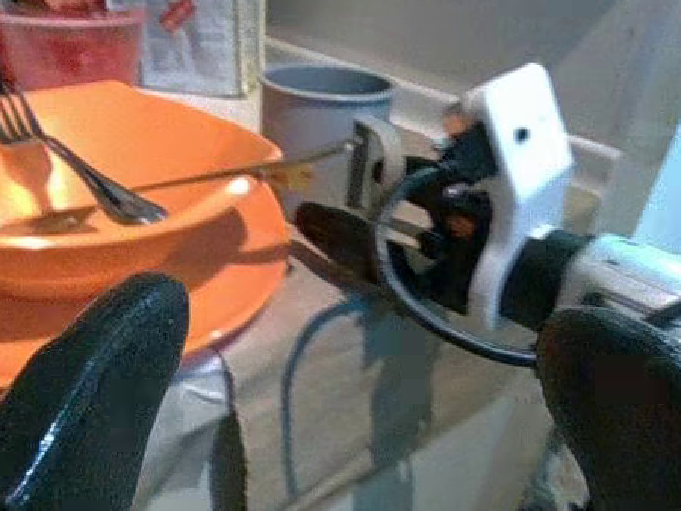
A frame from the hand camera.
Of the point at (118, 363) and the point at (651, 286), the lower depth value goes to the point at (118, 363).
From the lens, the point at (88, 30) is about 0.457 m away.
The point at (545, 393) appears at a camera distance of 0.104 m.
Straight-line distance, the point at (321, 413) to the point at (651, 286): 0.165 m.
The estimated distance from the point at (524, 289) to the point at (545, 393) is 0.183 m.
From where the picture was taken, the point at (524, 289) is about 0.280 m away.
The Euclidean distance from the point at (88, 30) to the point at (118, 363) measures 0.453 m.
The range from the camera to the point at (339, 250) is 0.318 m.
